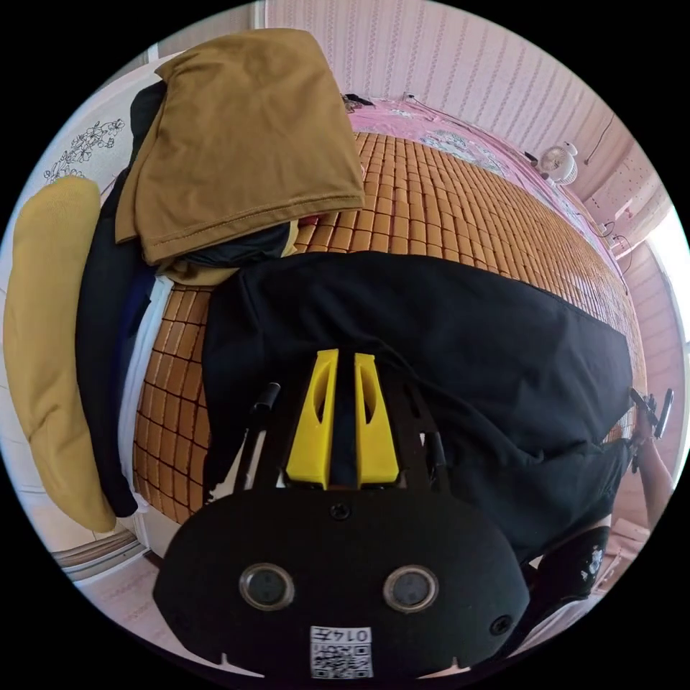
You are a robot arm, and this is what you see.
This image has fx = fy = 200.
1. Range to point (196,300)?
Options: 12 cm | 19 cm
19 cm
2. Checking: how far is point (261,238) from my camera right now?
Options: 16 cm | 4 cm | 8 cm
16 cm
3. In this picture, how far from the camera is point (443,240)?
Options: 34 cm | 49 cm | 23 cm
23 cm
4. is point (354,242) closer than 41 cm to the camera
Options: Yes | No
Yes
